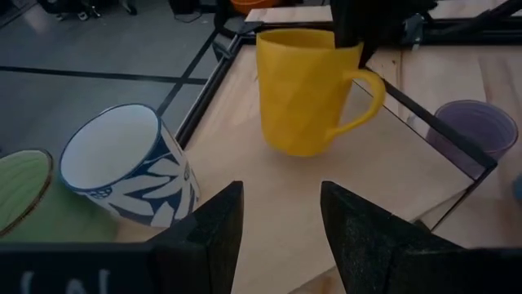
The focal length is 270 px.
If a robot used the white mug near (126, 167)'s position as its estimate of where the handle near (361, 73) is, which way would that estimate be off in the image, right or left?
Answer: left
Which sideways nudge to the handle near (361, 73) is the risky one with the white mug near (126, 167) nearby, left or right from the camera's view?
Answer: left
If you read the image row by row starting at the top edge, which of the handle near (361, 73) or the white mug near (126, 167) comes up first?
Answer: the handle
